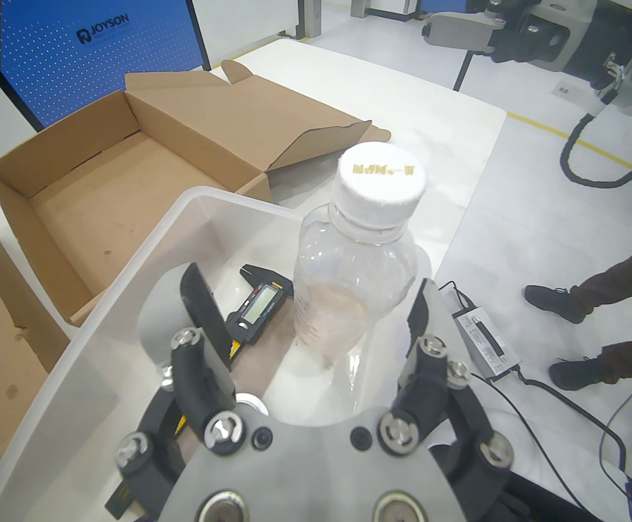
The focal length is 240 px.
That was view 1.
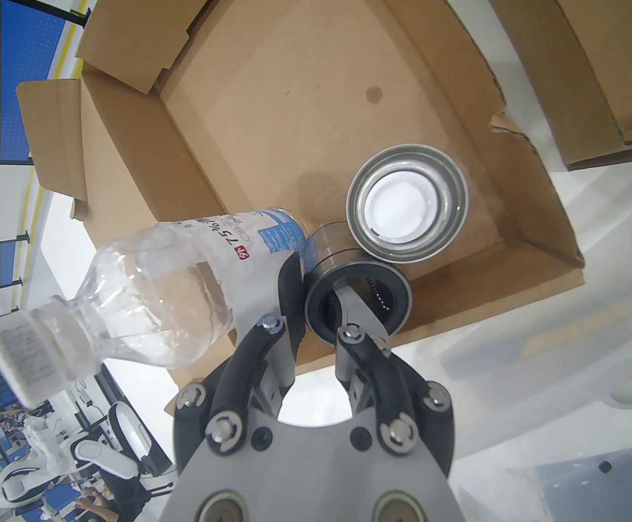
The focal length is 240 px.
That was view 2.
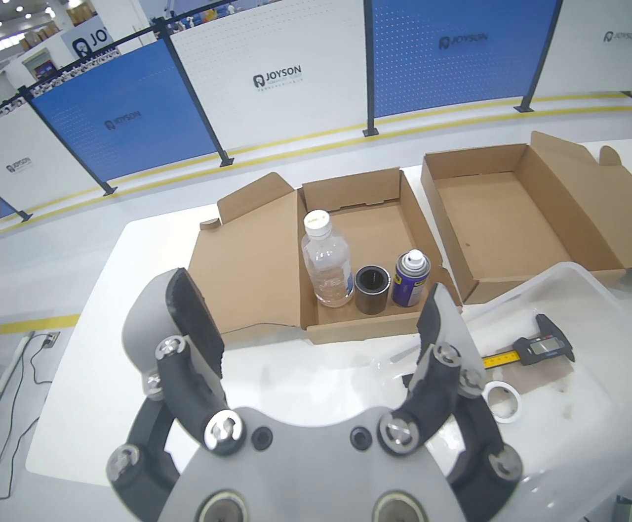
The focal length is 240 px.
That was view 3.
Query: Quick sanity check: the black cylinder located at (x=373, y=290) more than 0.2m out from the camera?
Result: Yes
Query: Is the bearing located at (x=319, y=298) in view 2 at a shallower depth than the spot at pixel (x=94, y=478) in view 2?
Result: Yes
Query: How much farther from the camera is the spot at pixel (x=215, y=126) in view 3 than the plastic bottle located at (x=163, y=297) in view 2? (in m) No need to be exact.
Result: 2.1m
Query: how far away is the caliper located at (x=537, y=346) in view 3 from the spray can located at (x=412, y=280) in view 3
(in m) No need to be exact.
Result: 0.2m
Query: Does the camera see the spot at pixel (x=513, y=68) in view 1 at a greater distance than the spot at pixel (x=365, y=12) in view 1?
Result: No
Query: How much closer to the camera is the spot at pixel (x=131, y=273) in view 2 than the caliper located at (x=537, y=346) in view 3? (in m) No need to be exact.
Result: 0.2m
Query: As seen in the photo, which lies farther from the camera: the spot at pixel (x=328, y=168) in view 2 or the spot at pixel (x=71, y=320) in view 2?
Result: The spot at pixel (x=328, y=168) in view 2
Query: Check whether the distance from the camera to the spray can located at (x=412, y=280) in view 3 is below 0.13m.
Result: No
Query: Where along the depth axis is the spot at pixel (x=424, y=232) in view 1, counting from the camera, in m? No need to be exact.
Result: 0.3m
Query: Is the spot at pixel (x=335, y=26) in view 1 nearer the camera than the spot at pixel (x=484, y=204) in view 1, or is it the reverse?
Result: The spot at pixel (x=484, y=204) in view 1
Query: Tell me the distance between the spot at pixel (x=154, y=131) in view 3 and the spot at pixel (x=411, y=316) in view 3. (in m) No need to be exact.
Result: 2.9m
